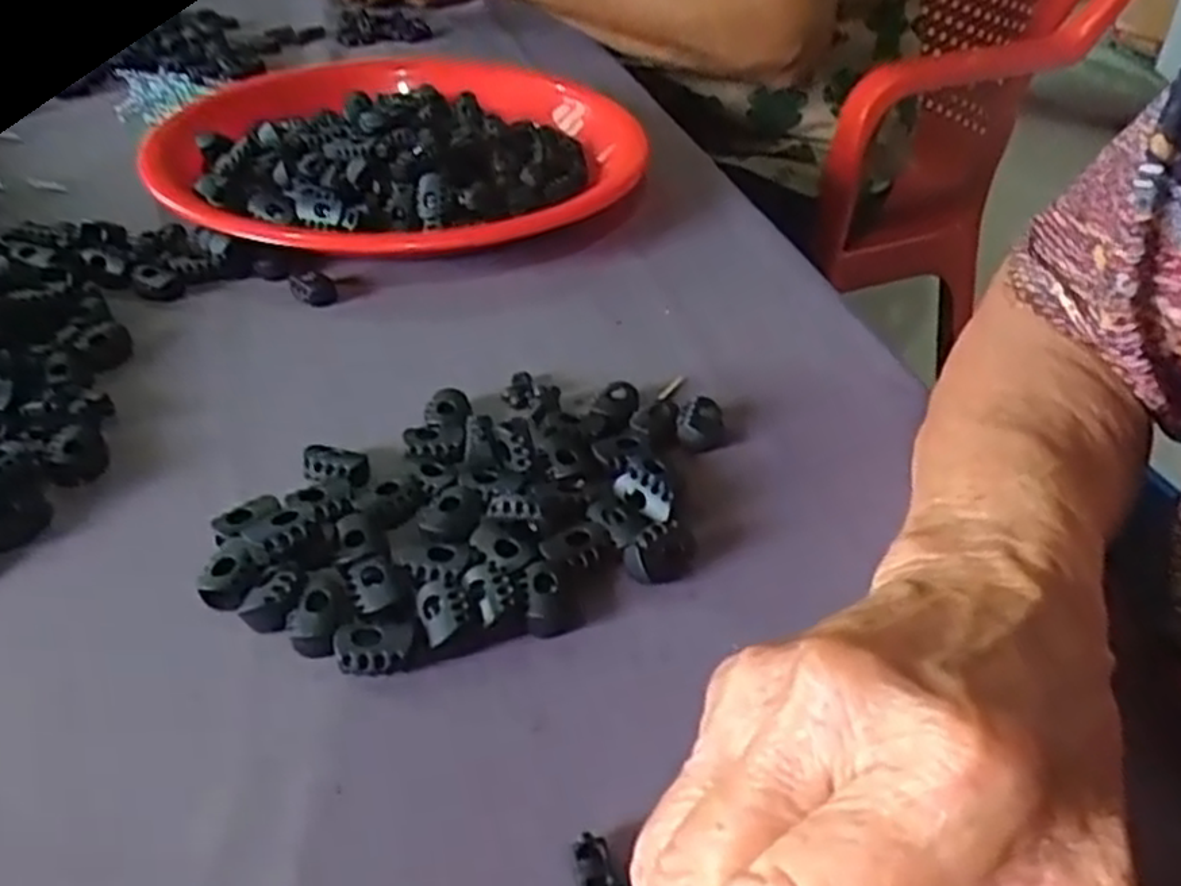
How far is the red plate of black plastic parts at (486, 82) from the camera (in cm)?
51.1
